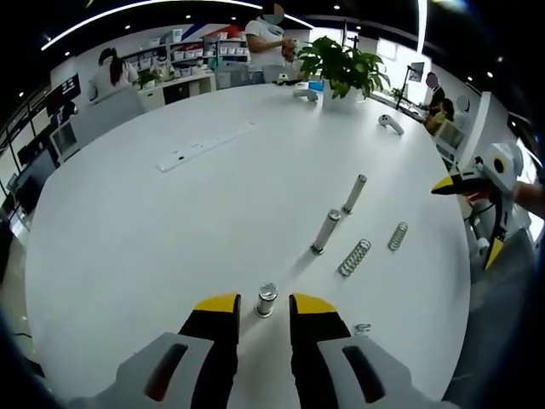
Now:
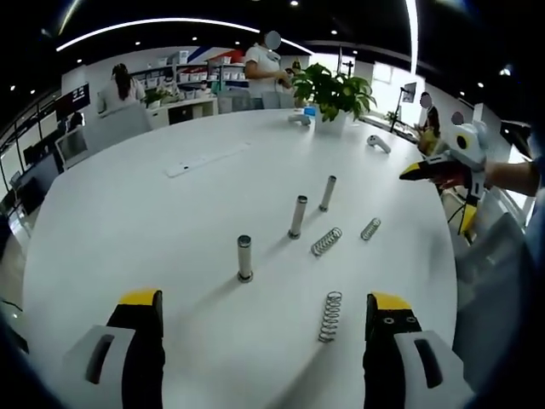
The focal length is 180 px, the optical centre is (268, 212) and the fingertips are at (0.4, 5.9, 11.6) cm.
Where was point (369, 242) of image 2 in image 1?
[397, 252]
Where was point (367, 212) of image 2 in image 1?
[392, 212]
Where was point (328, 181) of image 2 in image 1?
[356, 181]
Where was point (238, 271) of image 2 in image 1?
[256, 305]
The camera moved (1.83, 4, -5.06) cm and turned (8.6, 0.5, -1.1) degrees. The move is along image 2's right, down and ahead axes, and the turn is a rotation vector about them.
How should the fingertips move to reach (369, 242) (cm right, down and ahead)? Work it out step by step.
Same point in image 1: (397, 252)
Lens distortion: too large to triangulate
Depth by eye ≈ 23.2 cm
Right of the camera ≈ 14.8 cm
Down from the camera ≈ 4.4 cm
From the fingertips = (right, down, depth) - fingertips = (14.8, 4.4, 23.2) - (0.4, 5.9, 11.6) = (14.4, -1.5, 11.6) cm
Between the fingers? no
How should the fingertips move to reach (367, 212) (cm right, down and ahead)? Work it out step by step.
Same point in image 1: (392, 212)
Lens distortion: large, but it has little effect on this depth
Without the rotation = (392, 212) rotated by (-8.6, -0.5, 1.1) degrees = (391, 242)
Shift in y = 242 - 212 = 30 px
Pixels from centre = 242 - 212 = 30 px
Depth = (focal length * move down - pixels from centre * move ahead) / shift = (180 * 4 - 30 * (-5.06)) / 30 = (720 - (-151.8)) / 30 = 871.8 / 30 = 29.1 cm
Right of the camera ≈ 17.9 cm
Down from the camera ≈ 0.0 cm
From the fingertips = (right, down, depth) - fingertips = (17.9, 0.0, 29.1) - (0.4, 5.9, 11.6) = (17.5, -5.9, 17.5) cm
Between the fingers? no
